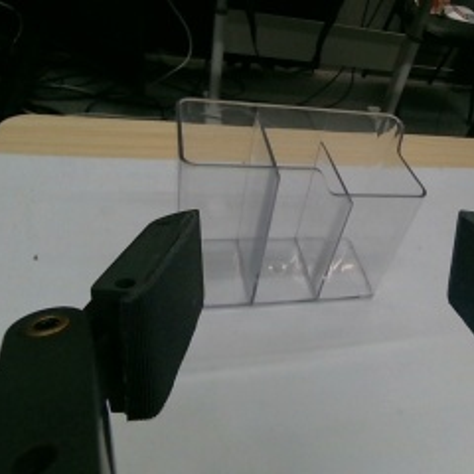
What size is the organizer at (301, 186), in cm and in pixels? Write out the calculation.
Actual size ≈ 12.3 cm
Edge pixels: (178, 202), (419, 202)
Size in the image = 419 - 178 = 241 px
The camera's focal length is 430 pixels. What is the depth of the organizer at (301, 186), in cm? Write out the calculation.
Depth = focal length × actual size / size in the image = 430 × 12.3 / 241 = 21.9 cm
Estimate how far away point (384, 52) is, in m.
1.538
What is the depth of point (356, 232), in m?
0.234
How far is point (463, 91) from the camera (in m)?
2.221
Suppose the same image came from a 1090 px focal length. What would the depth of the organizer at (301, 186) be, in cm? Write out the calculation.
Depth = focal length × actual size / size in the image = 1090 × 12.3 / 241 = 55.6 cm
